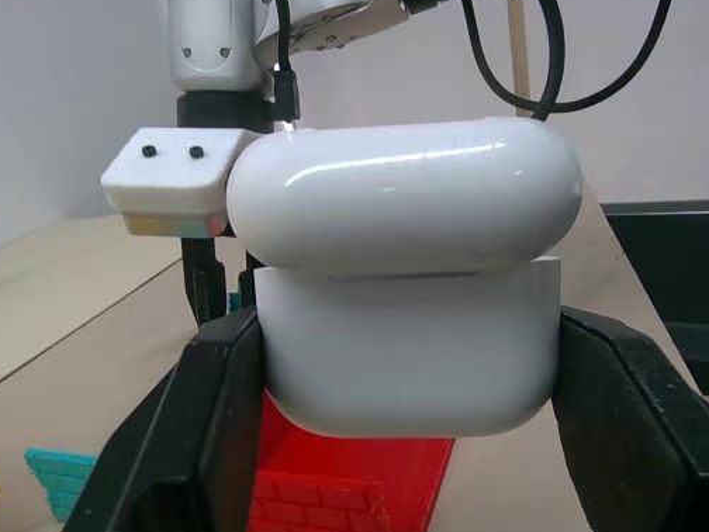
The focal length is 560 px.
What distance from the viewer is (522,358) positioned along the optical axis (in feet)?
0.28

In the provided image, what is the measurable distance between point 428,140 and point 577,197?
0.074ft

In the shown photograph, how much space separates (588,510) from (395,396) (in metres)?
0.03

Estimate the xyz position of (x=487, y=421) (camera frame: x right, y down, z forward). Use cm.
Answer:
(2.1, 2.5, 8.7)

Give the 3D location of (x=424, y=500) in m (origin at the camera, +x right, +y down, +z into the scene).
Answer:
(0.023, 0.078, 0.181)

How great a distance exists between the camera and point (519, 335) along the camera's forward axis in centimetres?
8.5

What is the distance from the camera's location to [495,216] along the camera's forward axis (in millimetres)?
73

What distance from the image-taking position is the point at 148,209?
210 mm

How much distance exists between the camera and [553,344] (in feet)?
0.29

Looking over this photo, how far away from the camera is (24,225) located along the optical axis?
2.586 feet

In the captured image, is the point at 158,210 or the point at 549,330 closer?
the point at 549,330

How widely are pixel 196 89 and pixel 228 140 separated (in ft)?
0.17

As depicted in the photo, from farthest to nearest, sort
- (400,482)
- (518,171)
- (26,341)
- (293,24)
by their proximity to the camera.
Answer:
(26,341)
(293,24)
(400,482)
(518,171)

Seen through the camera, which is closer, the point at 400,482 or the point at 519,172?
the point at 519,172

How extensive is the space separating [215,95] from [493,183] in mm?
221

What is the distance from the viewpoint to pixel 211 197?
21.0cm

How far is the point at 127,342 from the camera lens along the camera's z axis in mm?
365

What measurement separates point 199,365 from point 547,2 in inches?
9.70

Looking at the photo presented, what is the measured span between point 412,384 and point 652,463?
0.118 feet

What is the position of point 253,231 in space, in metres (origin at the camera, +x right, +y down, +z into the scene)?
(-0.014, -0.005, 0.077)

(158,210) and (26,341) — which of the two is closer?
(158,210)

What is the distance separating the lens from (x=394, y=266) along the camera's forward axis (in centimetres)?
8.0

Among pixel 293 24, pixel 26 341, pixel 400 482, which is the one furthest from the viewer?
pixel 26 341
